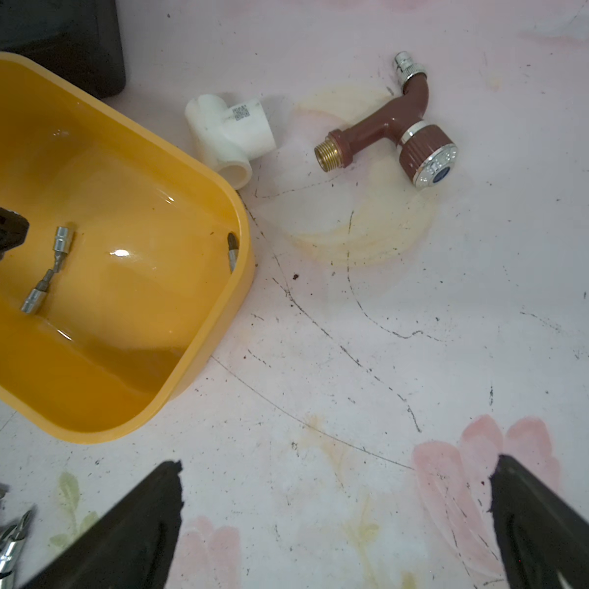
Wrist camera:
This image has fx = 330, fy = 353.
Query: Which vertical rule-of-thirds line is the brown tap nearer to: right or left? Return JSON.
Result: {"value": "right"}
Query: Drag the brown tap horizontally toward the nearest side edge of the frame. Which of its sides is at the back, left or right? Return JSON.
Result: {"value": "left"}
